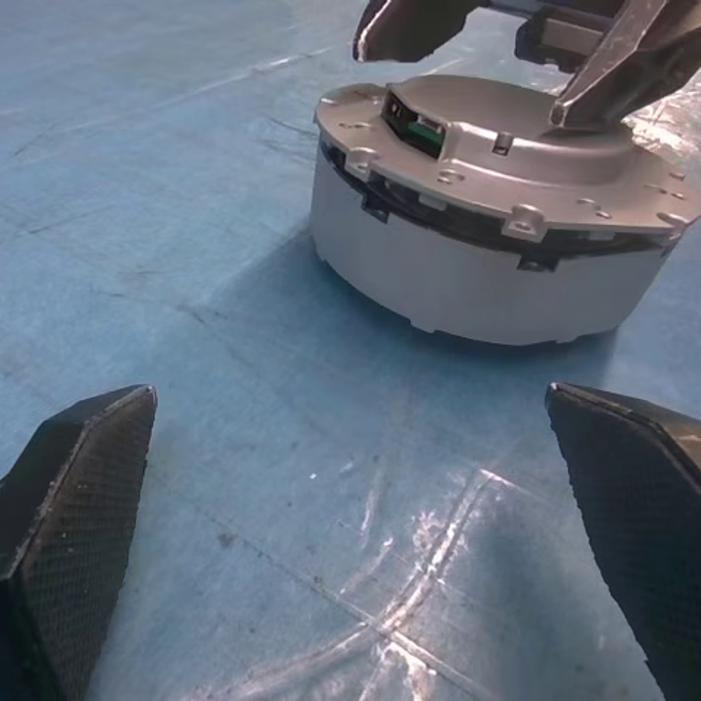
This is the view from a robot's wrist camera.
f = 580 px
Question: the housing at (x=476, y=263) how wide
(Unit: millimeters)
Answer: 83 millimeters.

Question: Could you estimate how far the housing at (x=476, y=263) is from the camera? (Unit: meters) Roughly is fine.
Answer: 0.12 meters.

